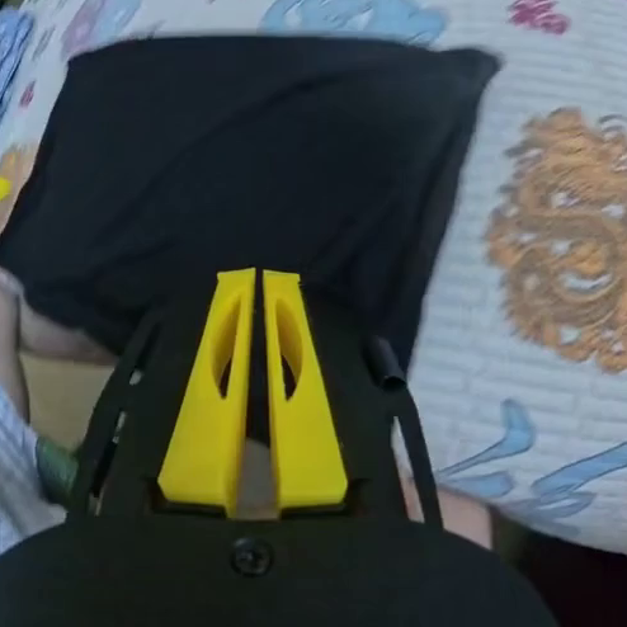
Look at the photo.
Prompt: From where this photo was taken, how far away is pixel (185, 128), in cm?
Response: Depth: 23.6cm.

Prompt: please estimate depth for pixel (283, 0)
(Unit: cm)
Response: Roughly 22.7cm from the viewpoint.

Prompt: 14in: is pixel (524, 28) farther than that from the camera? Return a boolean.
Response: False

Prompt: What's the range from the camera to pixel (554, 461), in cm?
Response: 17.9cm or so.

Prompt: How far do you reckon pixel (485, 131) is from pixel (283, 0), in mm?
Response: Close to 201mm.

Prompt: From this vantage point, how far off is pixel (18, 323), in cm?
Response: Its depth is about 40.5cm.

